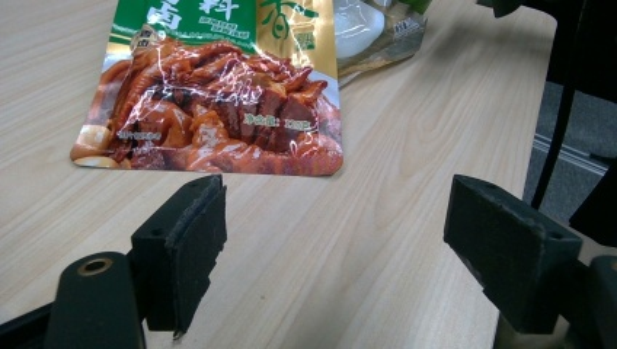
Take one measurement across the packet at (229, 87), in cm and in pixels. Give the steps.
Actual size ≈ 15.8 cm
Opposite edges: (98, 87), (338, 87)
Size in pixels = 338 − 98 = 240 px
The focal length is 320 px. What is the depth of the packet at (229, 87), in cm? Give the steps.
Depth = focal length × actual size / size in pixels = 320 × 15.8 / 240 = 21.1 cm
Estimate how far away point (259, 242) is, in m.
0.17
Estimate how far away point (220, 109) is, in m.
0.20
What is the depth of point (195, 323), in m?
0.14
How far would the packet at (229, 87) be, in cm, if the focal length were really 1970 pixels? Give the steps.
Depth = focal length × actual size / size in pixels = 1970 × 15.8 / 240 = 129.7 cm
